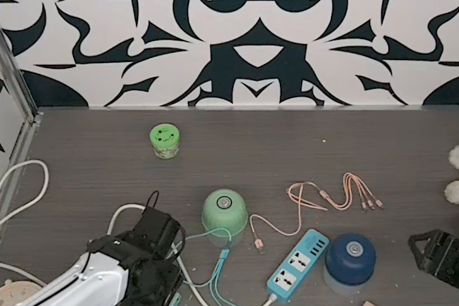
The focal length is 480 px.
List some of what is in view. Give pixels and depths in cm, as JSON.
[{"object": "green lidded round tin", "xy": [165, 139], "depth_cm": 109.9}]
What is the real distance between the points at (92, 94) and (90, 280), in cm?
75.7
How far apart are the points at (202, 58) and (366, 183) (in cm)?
48.4
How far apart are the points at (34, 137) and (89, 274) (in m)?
0.742
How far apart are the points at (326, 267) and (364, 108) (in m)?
0.524
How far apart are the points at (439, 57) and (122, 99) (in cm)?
79.7
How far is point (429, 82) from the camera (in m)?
1.214
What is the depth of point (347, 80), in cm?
119.9
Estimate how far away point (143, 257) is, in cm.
63.2
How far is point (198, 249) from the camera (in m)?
0.953
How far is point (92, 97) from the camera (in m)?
1.236
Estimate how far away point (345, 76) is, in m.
1.197
